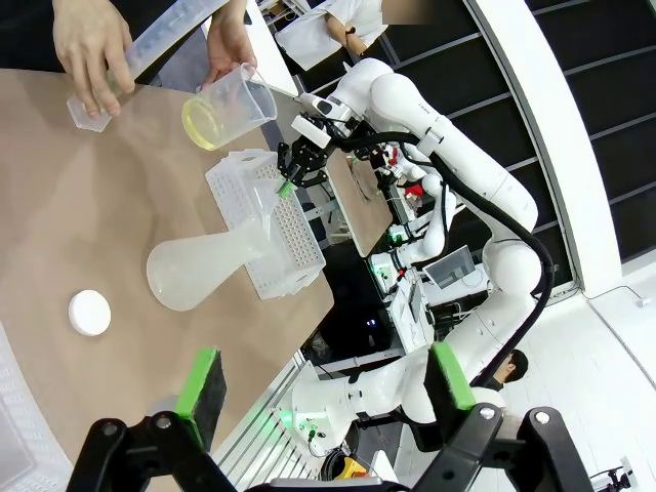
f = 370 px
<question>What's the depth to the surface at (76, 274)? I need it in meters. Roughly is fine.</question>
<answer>Roughly 0.37 meters</answer>
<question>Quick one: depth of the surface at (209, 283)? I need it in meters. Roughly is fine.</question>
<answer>Roughly 0.47 meters</answer>
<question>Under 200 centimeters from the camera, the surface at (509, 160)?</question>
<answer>No</answer>
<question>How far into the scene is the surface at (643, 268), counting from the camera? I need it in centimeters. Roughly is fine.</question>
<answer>Roughly 363 centimeters</answer>
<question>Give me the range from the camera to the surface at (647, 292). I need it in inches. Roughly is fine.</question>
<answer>Roughly 129 inches</answer>
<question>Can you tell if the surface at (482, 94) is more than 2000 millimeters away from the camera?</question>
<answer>Yes</answer>
